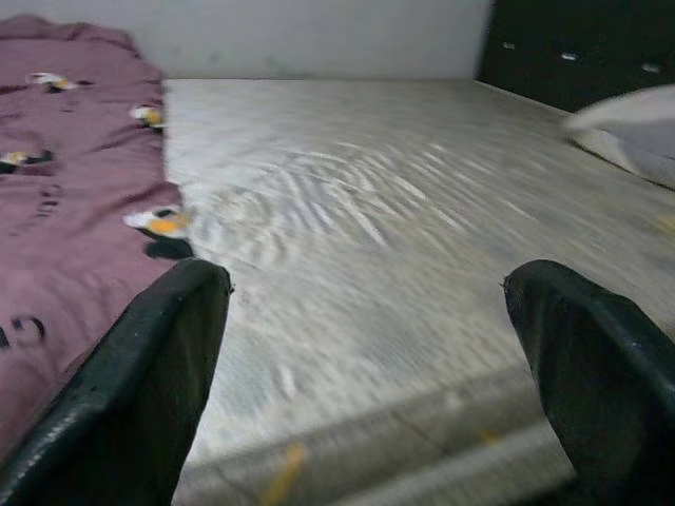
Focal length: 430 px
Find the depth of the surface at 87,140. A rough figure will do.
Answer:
~0.78 metres
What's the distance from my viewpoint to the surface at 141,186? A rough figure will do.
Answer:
~0.63 metres
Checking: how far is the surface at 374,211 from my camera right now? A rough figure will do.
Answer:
~0.69 metres
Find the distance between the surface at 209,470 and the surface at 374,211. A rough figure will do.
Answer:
~0.46 metres
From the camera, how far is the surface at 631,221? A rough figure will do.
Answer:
~0.74 metres
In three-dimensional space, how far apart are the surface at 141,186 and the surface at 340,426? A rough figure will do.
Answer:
~0.47 metres
